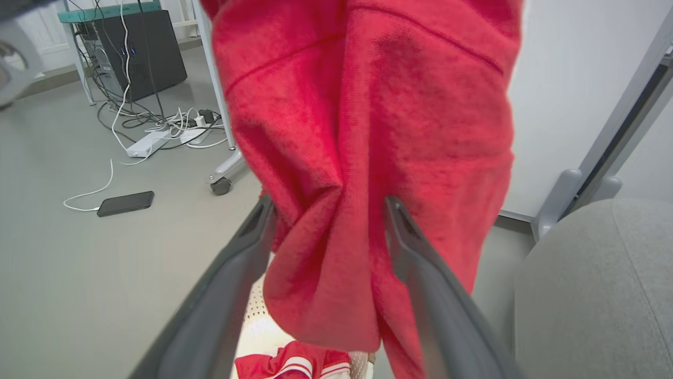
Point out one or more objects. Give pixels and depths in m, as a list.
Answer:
- dark phone (124, 202): 0.845 m

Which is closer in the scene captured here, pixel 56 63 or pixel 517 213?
pixel 517 213

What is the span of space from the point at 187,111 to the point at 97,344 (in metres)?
1.31

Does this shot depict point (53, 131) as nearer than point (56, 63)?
Yes

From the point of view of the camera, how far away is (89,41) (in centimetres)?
128.9

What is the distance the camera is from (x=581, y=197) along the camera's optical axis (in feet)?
2.00

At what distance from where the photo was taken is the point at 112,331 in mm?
531

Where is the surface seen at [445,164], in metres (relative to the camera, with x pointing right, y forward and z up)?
(0.043, 0.105, 0.010)

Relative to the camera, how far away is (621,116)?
490 mm

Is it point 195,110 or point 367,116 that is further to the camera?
point 195,110

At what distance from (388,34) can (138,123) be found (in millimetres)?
1652

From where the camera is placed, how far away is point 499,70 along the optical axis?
94mm

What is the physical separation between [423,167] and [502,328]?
614 mm

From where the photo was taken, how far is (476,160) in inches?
4.15

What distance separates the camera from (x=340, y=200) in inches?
3.90

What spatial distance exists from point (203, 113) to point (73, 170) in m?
0.57

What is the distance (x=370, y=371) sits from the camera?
0.34 metres

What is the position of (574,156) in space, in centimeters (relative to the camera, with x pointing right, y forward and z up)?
(52.3, 56.5, 7.2)
